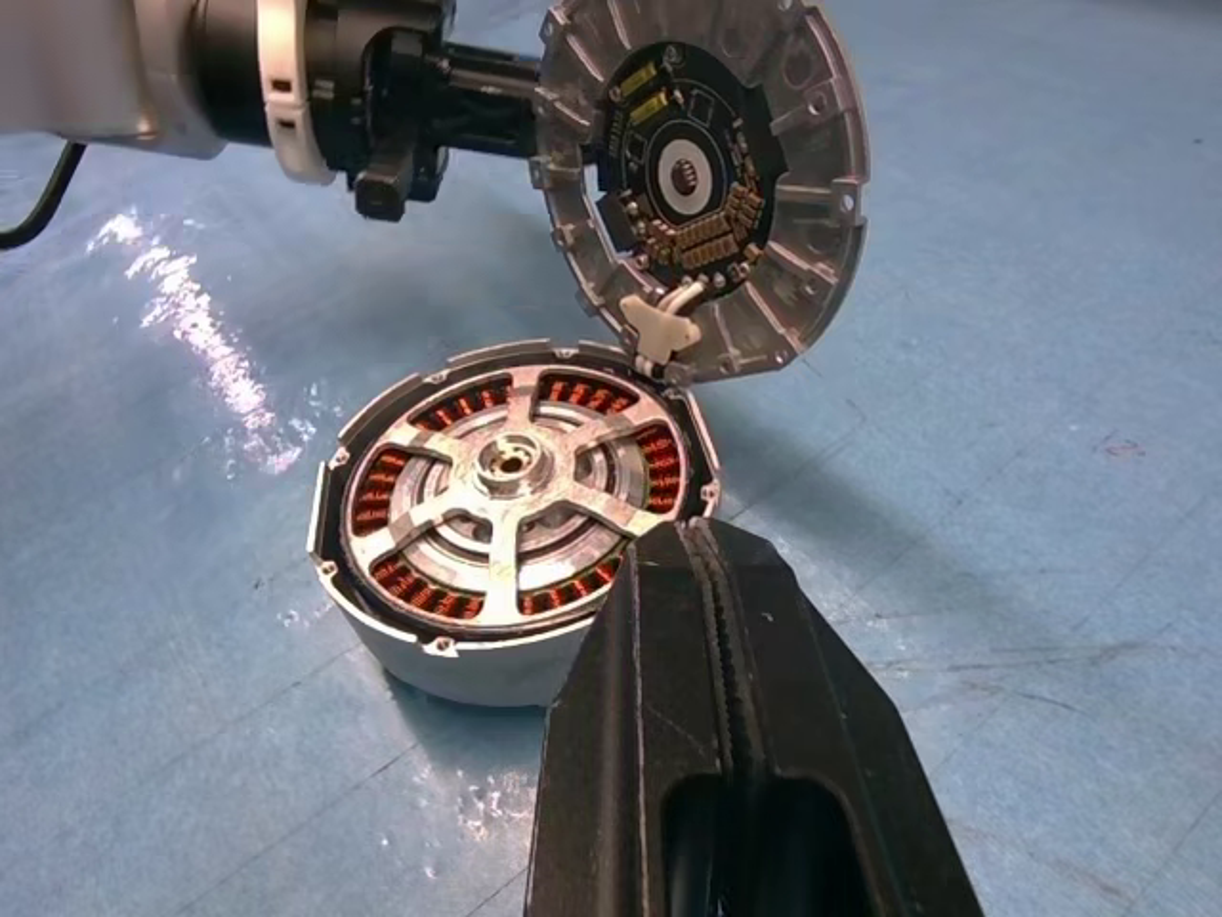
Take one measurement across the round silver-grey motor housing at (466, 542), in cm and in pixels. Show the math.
Physical span ≈ 9.8 cm
Opposite edges: (373, 652), (625, 357)
Span in pixels = √((625 - 373)² + (652 - 357)²) = 388 px
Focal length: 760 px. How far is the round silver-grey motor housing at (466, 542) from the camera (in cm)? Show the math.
Depth = focal length · physical span / span in pixels = 760 · 9.8 / 388 = 19.2 cm
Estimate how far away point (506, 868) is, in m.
0.152
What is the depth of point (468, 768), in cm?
16.5
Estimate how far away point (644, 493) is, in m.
0.178
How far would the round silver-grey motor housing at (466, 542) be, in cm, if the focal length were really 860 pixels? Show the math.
Depth = focal length · physical span / span in pixels = 860 · 9.8 / 388 = 21.7 cm
